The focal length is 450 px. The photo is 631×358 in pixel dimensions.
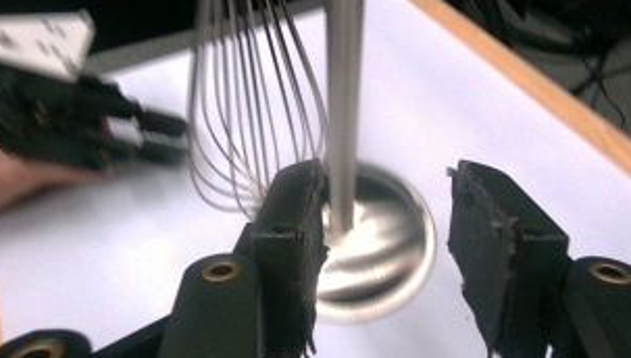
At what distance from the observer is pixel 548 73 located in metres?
1.431

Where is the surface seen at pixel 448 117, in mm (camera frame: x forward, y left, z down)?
(440, -132, -61)

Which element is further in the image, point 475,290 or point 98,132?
point 98,132

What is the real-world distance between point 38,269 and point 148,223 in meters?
0.084

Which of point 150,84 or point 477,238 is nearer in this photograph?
point 477,238

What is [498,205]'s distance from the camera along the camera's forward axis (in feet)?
0.260

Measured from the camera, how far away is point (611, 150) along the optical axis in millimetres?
419

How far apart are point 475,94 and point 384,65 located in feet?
0.340

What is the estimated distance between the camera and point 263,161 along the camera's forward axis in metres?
0.413

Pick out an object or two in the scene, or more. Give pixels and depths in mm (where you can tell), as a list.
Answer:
- silver whisk [242, 86]
- straight silver metal pole [344, 75]: 226 mm
- white table cover [527, 107]: 445 mm

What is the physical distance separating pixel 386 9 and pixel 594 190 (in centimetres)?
32.6

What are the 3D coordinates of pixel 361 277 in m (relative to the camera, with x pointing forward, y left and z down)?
(0.333, -0.034, 0.073)

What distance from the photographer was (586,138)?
16.84 inches

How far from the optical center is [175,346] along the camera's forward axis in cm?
5.5

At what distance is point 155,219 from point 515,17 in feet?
5.122

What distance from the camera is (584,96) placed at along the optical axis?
135.7 cm

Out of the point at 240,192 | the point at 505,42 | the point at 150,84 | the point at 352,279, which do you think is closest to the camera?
the point at 352,279

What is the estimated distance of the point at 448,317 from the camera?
31.6 centimetres
